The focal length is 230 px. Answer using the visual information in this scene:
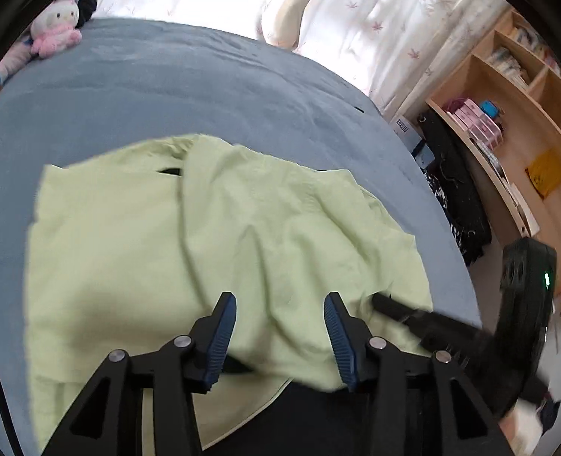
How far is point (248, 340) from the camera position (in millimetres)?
150

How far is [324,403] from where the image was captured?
0.148m

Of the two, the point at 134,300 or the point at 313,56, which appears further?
the point at 313,56

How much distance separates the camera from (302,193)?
256mm

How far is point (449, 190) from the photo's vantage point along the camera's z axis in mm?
775

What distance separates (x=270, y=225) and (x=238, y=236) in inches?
1.45

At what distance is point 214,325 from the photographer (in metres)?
0.077

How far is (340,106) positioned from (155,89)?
1.654 ft

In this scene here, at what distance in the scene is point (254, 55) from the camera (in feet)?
1.783

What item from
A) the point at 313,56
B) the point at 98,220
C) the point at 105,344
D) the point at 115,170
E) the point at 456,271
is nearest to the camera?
the point at 105,344

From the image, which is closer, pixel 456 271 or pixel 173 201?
pixel 173 201

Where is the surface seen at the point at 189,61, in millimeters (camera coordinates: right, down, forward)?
(-195, -365, 366)

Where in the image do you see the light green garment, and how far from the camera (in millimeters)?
(129, 249), 144 millimeters

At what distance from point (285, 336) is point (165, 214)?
0.460 feet

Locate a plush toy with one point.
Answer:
(56, 28)

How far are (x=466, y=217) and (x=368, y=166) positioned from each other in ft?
2.054

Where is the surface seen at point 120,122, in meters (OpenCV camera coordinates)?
(-0.198, -0.134, 0.210)

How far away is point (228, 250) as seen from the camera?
0.179m

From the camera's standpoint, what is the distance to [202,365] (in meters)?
0.059
